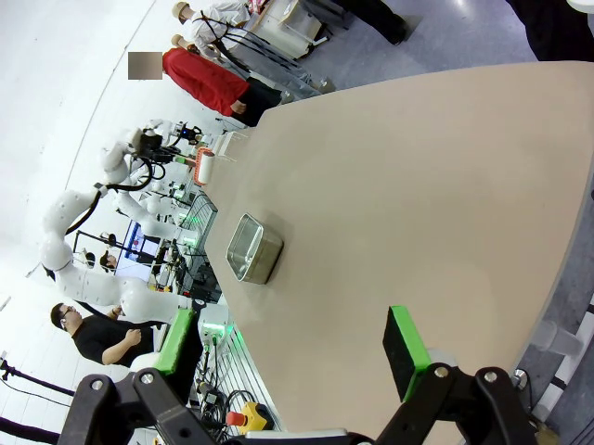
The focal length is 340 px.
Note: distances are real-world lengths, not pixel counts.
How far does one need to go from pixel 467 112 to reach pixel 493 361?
0.995ft

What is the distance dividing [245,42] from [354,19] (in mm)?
1374

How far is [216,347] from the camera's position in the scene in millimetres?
1167

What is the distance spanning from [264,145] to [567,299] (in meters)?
1.123

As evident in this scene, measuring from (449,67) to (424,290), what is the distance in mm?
1855

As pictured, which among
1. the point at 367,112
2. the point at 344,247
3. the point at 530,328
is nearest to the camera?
the point at 530,328

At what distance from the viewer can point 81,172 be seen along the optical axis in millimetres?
3891

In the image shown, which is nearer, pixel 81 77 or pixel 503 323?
pixel 503 323

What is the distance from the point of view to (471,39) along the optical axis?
1.595m

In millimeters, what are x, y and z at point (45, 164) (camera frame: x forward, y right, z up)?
(3664, -3468, 878)

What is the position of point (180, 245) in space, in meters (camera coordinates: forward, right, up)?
(2.197, -0.798, -0.115)

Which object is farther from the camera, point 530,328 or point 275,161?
point 275,161

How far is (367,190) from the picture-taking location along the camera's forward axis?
20.47 inches

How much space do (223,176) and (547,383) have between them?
2118mm

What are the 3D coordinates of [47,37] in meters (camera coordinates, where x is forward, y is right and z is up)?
(3.226, -3.527, 2.692)

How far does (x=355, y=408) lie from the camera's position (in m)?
0.372

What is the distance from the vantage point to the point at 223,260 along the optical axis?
1.019m

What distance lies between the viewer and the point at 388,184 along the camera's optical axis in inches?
18.89

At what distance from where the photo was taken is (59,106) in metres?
3.561

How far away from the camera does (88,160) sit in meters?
3.897

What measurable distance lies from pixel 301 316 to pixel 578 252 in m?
0.944

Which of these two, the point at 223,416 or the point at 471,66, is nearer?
the point at 223,416

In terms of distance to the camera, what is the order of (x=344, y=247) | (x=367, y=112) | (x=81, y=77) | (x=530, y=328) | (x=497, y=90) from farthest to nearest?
(x=81, y=77), (x=367, y=112), (x=344, y=247), (x=497, y=90), (x=530, y=328)
